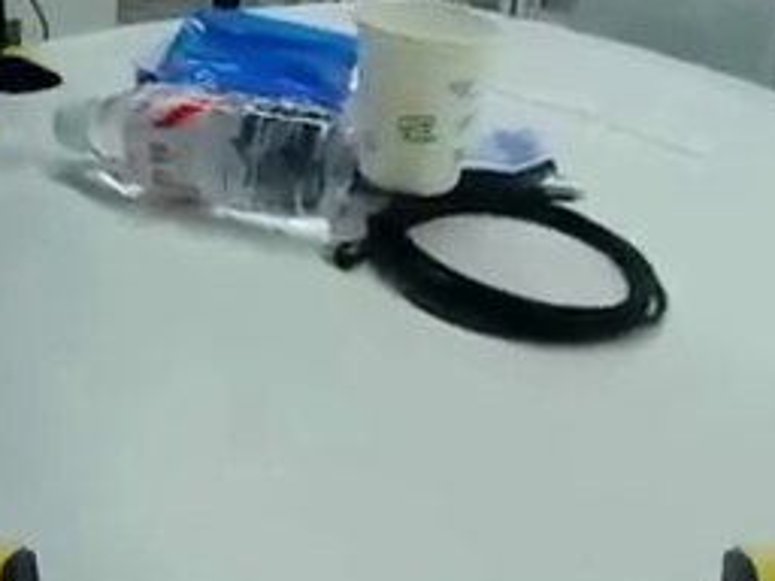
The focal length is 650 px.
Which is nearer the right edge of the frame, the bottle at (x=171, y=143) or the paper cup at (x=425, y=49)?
The paper cup

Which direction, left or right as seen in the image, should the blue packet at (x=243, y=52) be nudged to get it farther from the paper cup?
Left

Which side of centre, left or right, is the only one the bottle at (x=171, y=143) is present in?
Left

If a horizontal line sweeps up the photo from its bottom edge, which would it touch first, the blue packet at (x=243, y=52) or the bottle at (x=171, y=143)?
The bottle

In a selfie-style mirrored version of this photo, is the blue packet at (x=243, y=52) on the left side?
No

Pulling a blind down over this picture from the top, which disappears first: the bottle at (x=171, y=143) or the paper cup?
The paper cup

